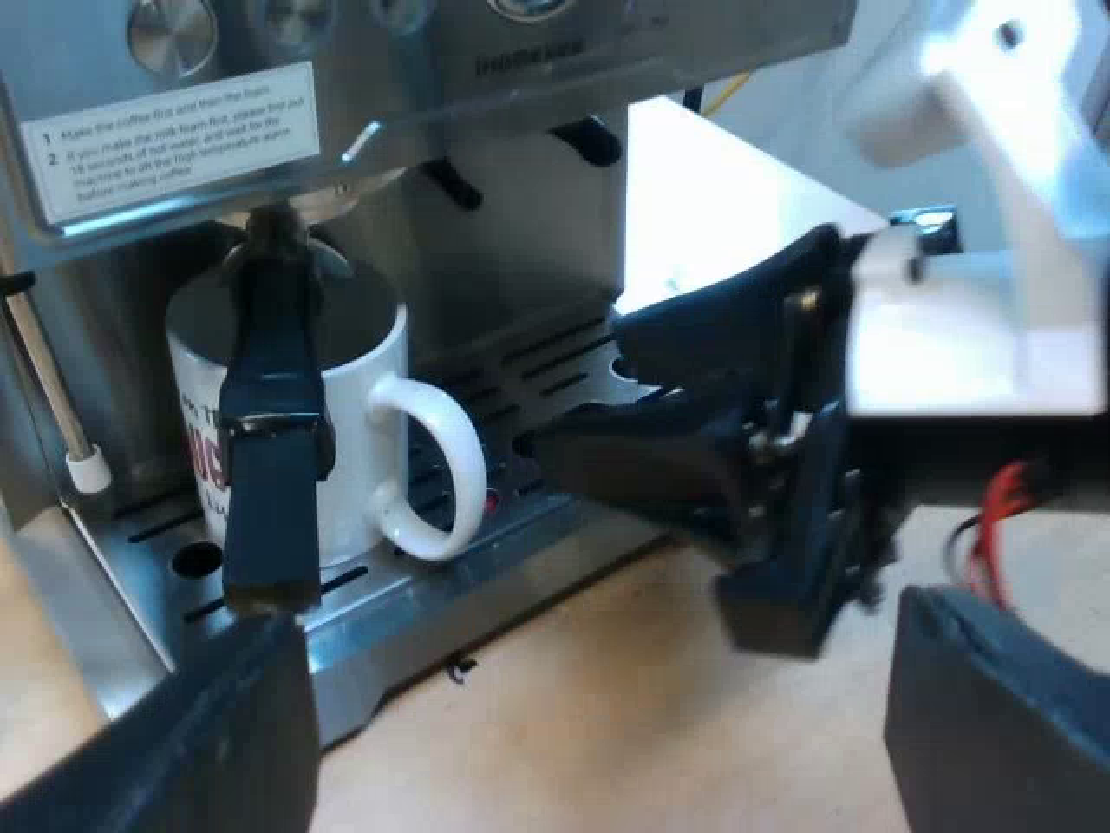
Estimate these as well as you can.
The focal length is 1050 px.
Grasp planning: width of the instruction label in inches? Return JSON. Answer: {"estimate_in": 0.9}
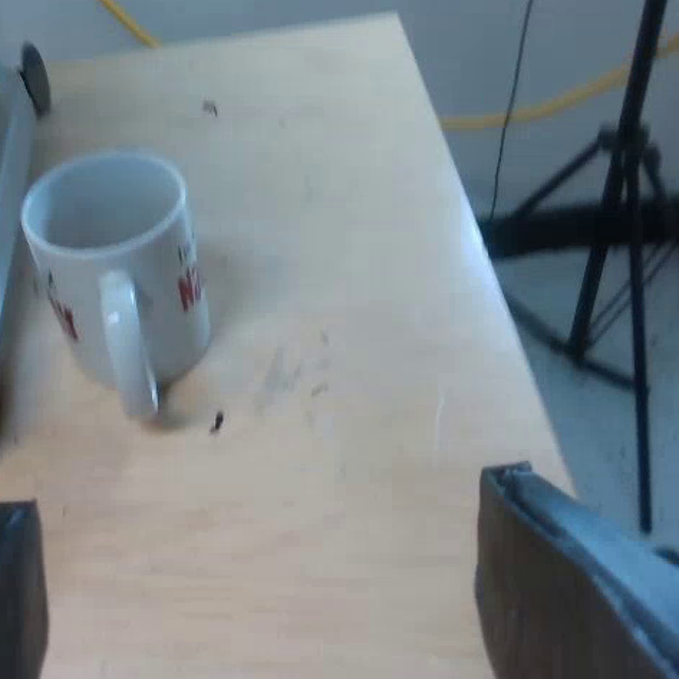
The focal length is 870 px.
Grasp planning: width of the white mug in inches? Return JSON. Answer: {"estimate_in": 3.0}
